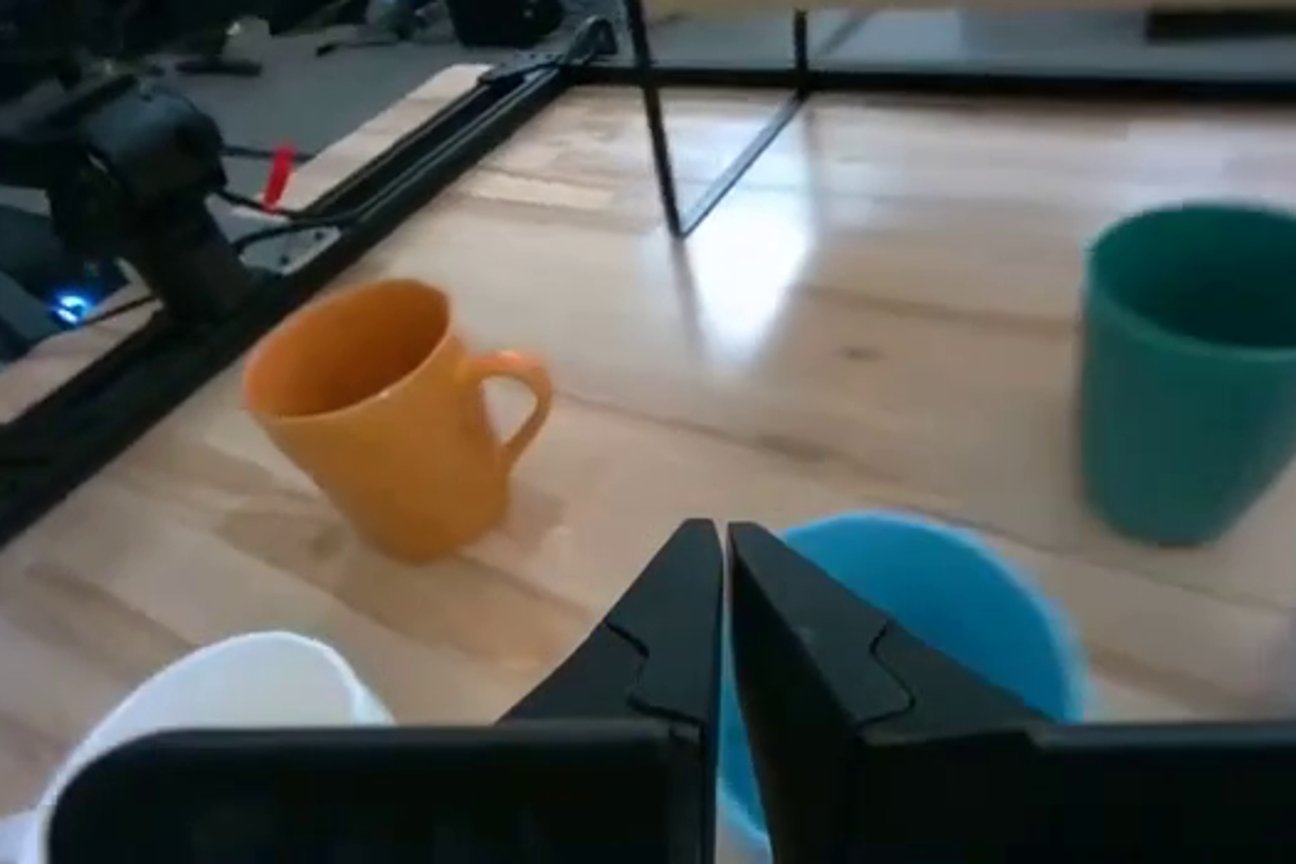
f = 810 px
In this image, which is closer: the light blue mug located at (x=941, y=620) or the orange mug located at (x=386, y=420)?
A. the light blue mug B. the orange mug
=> A
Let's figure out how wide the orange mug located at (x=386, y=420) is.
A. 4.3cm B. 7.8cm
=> B
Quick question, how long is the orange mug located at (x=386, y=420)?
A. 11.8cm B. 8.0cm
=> A
